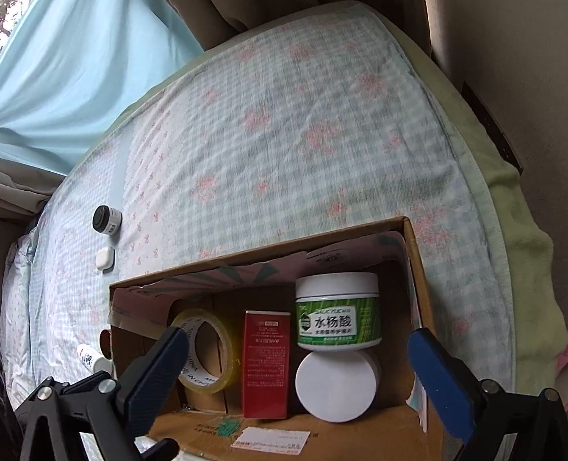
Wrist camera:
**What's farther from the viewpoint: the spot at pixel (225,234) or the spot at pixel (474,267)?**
The spot at pixel (225,234).

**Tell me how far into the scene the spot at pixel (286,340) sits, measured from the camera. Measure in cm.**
22.1 centimeters.

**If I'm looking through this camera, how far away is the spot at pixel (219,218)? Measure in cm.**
32.2 centimeters.

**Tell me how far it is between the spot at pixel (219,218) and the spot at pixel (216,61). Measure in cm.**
36.1 centimeters.

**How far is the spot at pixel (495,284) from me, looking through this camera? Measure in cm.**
17.6 centimeters.

